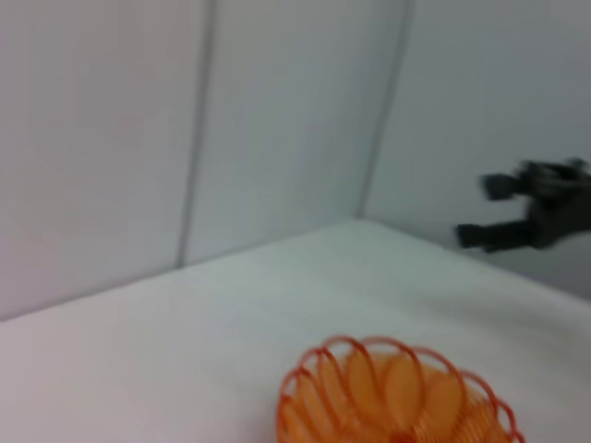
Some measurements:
- Would you say point column 93, row 152 sits under 0.2 metres away from the camera?
- No.
- Would you say point column 570, row 84 sits under 2 metres away from the camera?
- Yes.
- Would you say point column 101, row 428 sits under 0.53 metres away from the camera?
- Yes.
- Would you say point column 86, row 172 sits under 0.9 metres away from the camera?
- Yes.
